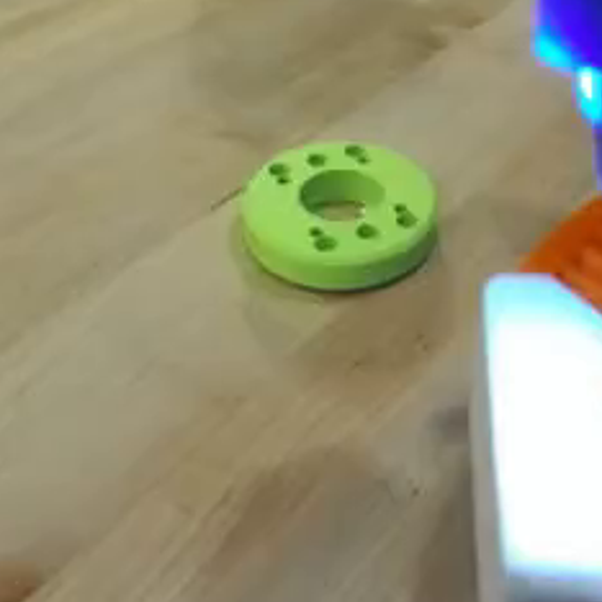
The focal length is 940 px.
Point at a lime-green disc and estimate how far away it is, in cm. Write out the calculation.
Position in the image: (340, 196)
Opposite edges: (243, 216), (436, 216)
Size in pixels = 436 - 243 = 193 px
Physical size ≈ 8.5 cm
Distance = focal length · physical size / size in pixels = 940 · 8.5 / 193 = 41.4 cm
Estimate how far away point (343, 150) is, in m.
0.45
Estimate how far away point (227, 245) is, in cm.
42.5
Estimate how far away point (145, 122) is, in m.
0.50
